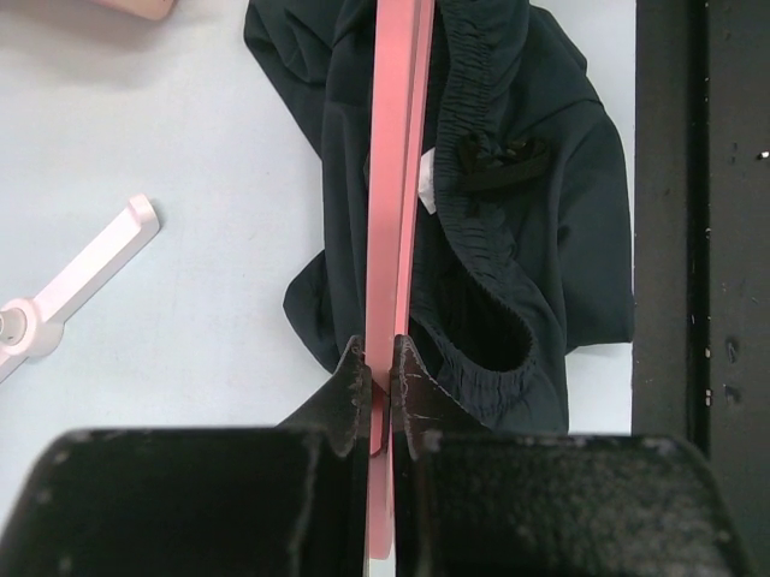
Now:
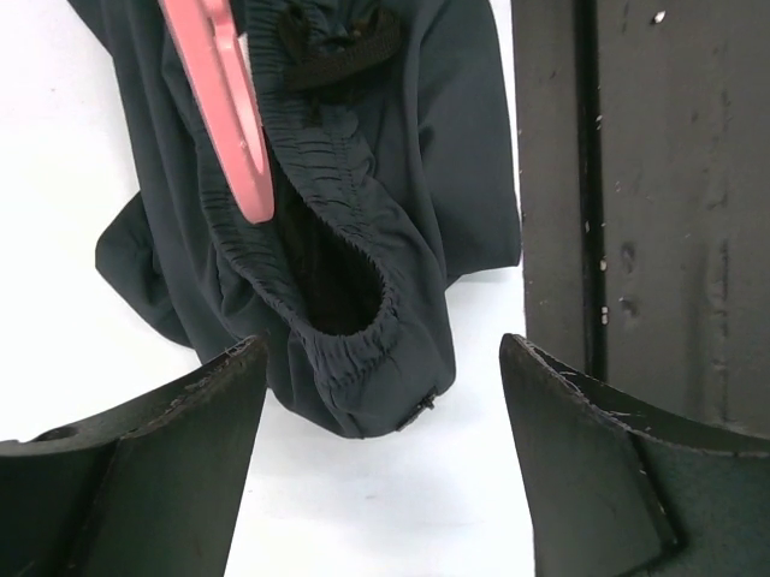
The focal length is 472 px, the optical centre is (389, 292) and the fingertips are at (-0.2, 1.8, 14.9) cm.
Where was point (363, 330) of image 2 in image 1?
[514, 370]
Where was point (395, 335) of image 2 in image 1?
[530, 382]
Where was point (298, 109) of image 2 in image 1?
[463, 204]
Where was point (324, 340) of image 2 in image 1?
[484, 374]
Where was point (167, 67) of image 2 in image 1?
[368, 167]
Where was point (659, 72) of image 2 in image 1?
[765, 197]
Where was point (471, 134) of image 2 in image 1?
[599, 234]
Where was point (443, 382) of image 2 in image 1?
[560, 432]
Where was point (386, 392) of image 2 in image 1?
[519, 428]
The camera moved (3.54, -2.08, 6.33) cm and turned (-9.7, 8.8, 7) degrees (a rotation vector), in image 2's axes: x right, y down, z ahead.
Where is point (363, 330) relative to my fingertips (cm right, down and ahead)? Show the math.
Match in image 1: (514, 370)
Lens distortion: small
Without the rotation = (514, 370) rotated by (9.7, -8.8, -7) degrees = (441, 278)
Disparity in x = 441 - 363 = 78 px
Pixels from centre = 441 - 389 = 52 px
Depth = (focal length * move right - pixels from centre * move ahead) / disparity = (472 * 3.54 - 52 * 6.33) / 78 = (1670.88 - 329.16) / 78 = 1341.72 / 78 = 17.2 cm
Right of the camera = (x - centre x) * depth / focal length = (363 - 389) * 17.2 / 472 = -0.9 cm
Down from the camera = (y - centre y) * depth / focal length = (330 - 292) * 17.2 / 472 = 1.4 cm
From the fingertips = (right, down, depth) - fingertips = (-0.9, 1.4, 17.2) - (-0.2, 1.8, 14.9) = (-0.7, -0.4, 2.3) cm
Is that point where the fingertips would close? no
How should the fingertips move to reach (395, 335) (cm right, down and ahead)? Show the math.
Match in image 1: (530, 382)
Lens distortion: small
Without the rotation = (530, 382) rotated by (9.7, -8.8, -7) degrees = (457, 287)
Disparity in x = 457 - 395 = 62 px
Pixels from centre = 457 - 389 = 68 px
Depth = (focal length * move right - pixels from centre * move ahead) / disparity = (472 * 3.54 - 68 * 6.33) / 62 = (1670.88 - 430.44) / 62 = 1240.44 / 62 = 20.0 cm
Right of the camera = (x - centre x) * depth / focal length = (395 - 389) * 20.0 / 472 = 0.3 cm
Down from the camera = (y - centre y) * depth / focal length = (335 - 292) * 20.0 / 472 = 1.8 cm
From the fingertips = (right, down, depth) - fingertips = (0.3, 1.8, 20.0) - (-0.2, 1.8, 14.9) = (0.5, 0.0, 5.1) cm
Is that point where the fingertips would close? no
